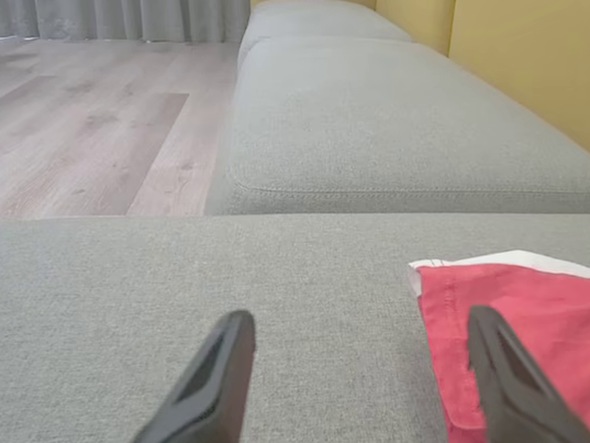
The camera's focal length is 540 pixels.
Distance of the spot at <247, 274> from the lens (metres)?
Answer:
0.383 m.
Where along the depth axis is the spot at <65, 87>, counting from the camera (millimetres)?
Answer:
2498 mm.
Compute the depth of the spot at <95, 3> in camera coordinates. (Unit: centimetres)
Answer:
361.2 cm.
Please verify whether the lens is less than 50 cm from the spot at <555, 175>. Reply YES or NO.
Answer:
NO.
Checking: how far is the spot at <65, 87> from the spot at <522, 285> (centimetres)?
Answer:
256.0 cm.
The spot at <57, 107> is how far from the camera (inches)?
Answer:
86.6 in.
